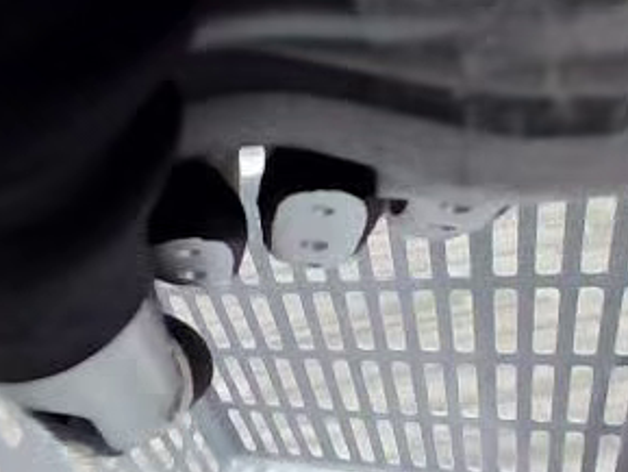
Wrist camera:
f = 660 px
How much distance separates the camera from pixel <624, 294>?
0.261 metres.
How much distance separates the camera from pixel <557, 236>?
0.255 metres.
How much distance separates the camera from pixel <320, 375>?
0.344 metres.
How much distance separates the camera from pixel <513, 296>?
0.273 metres.
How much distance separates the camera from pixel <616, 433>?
0.316 metres.
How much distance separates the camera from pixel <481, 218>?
0.089 metres.
